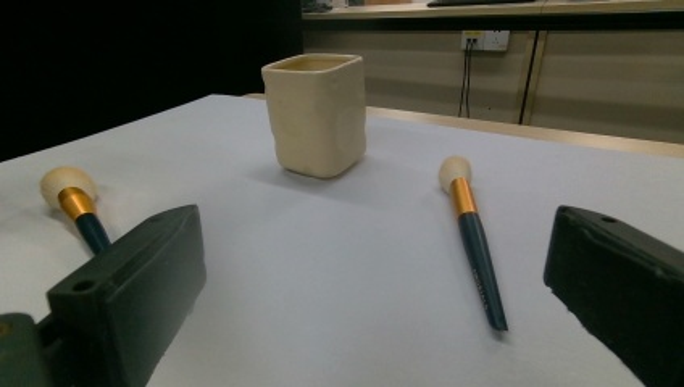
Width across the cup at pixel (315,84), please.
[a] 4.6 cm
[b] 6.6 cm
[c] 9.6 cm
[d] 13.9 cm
c
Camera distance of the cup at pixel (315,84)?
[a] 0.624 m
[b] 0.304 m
b
